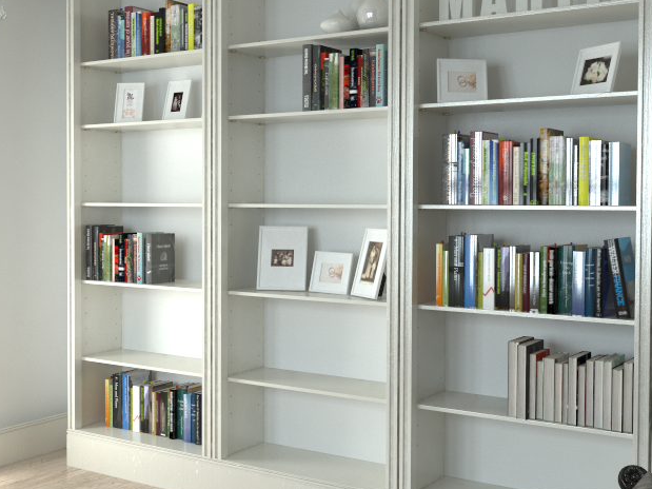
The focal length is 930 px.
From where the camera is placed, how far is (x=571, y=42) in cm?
382

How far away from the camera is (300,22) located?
4.48 meters

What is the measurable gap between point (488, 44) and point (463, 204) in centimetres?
73

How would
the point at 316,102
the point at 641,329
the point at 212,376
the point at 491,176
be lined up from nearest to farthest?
the point at 641,329 < the point at 491,176 < the point at 316,102 < the point at 212,376

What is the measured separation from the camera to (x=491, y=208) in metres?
3.67

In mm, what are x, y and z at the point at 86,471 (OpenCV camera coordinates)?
(-1239, 1177, 4790)

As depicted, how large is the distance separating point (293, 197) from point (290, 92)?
1.68 ft

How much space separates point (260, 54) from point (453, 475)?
2137 mm

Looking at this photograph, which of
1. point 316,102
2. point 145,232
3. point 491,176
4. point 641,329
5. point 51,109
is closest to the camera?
point 641,329

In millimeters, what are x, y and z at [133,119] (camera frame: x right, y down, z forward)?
(-1009, -654, 4825)

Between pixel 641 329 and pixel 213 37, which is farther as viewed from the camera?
pixel 213 37

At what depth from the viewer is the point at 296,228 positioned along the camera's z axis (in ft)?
14.5

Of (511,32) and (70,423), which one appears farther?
(70,423)

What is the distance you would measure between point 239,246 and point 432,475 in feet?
4.49

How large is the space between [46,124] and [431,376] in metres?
2.62

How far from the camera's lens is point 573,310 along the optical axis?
3.55m

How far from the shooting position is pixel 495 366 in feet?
13.3

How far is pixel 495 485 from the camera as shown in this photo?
13.3ft

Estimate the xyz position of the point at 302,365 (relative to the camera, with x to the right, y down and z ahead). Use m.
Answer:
(-0.11, 0.59, 4.55)

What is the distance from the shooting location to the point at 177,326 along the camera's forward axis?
16.3ft

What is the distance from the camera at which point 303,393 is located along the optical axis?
4.55 m

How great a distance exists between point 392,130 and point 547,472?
5.08ft

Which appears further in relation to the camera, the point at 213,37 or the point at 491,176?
the point at 213,37
